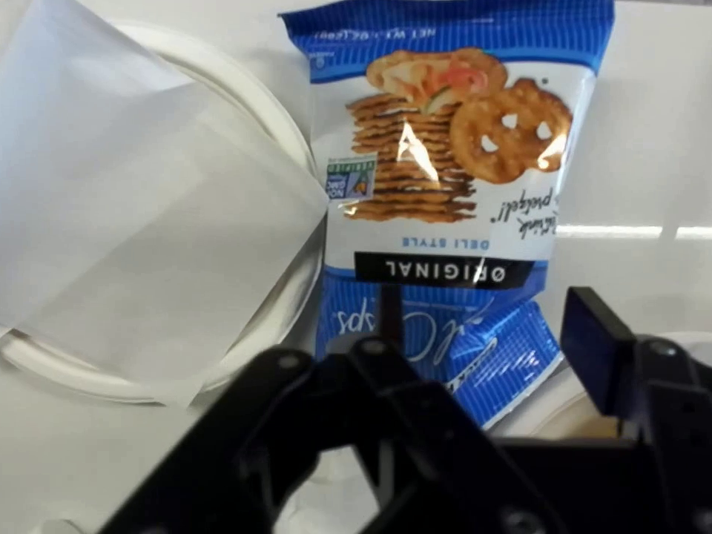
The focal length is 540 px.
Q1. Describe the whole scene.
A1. A blue and white snack bag with pictures of pretzel crisps lies upside down on a white surface, with another blue packet partly under it. To the left, a folded white sheet rests on a round white plate, and part of another round white dish shows at the lower right. Black gripper parts reach in from the bottom.

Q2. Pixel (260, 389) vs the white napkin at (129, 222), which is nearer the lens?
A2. pixel (260, 389)

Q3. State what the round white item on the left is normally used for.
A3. Serving or holding food

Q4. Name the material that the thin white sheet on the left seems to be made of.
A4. Paper

